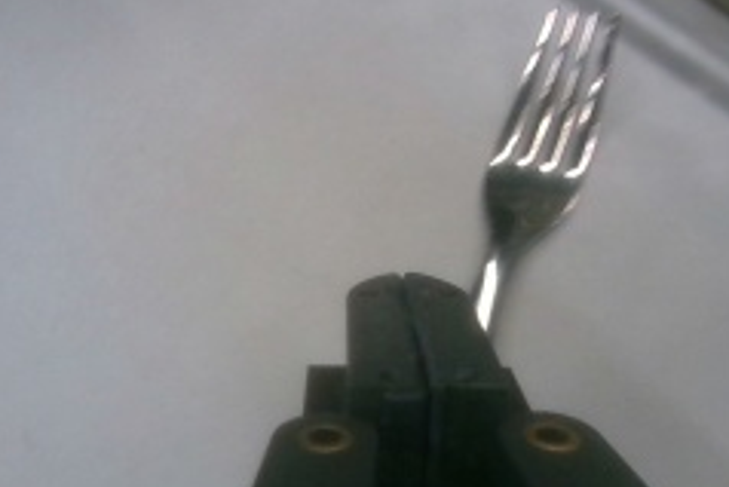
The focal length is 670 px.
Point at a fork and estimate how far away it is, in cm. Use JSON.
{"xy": [540, 166], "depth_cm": 17.9}
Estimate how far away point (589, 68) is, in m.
0.190
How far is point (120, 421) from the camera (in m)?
0.166
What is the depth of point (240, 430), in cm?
16.0
